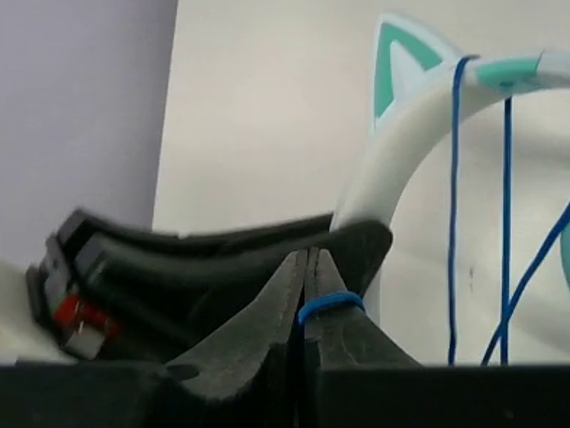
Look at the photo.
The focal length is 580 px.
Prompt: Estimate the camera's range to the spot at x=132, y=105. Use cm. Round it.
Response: 69 cm

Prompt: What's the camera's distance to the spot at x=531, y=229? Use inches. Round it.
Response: 11 in

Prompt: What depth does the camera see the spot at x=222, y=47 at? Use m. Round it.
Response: 0.53 m

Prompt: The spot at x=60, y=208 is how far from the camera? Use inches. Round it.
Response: 26 in

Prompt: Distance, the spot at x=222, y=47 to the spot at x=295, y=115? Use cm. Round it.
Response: 14 cm

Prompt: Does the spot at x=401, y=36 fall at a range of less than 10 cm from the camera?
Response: No

